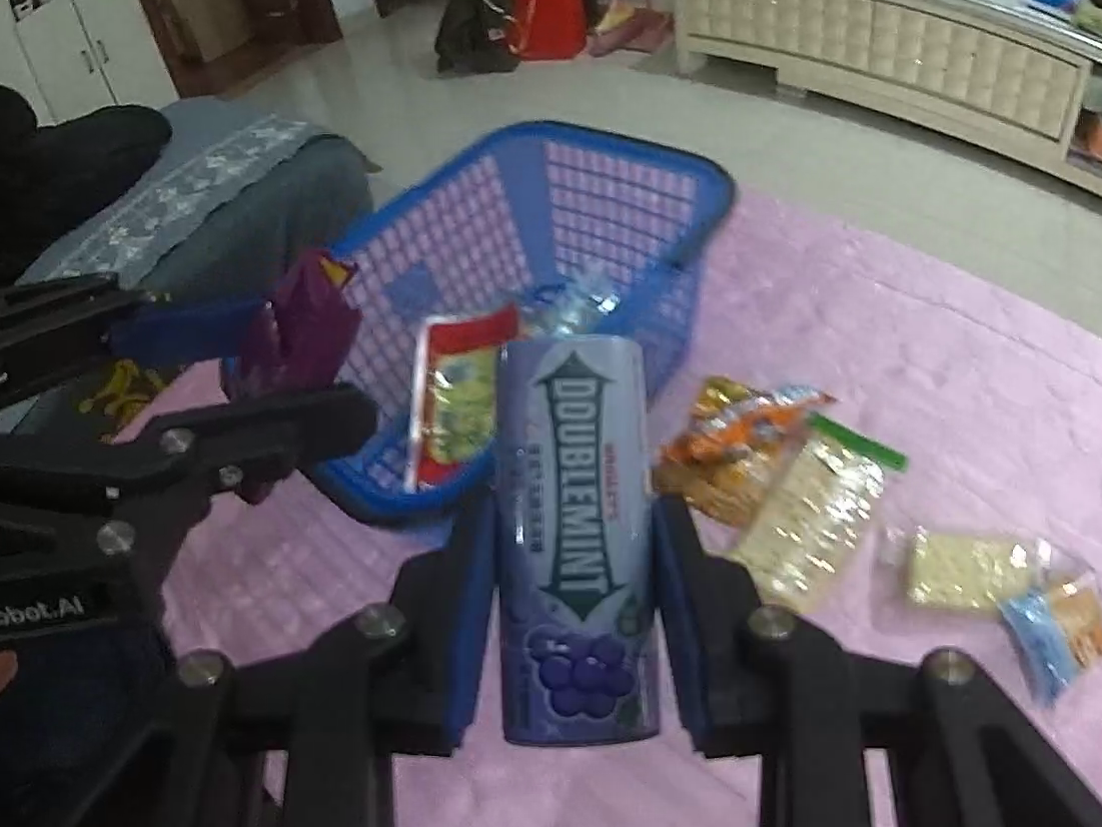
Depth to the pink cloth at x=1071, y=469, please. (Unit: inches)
Close to 11.3 in.
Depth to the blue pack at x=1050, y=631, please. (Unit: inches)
Close to 8.2 in.
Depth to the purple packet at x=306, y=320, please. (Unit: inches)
Close to 4.8 in.
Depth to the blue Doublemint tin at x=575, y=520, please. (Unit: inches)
Close to 4.0 in.
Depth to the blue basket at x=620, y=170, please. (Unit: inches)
Close to 14.2 in.
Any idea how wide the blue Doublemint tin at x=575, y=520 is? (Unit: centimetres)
Probably around 2.7 cm.
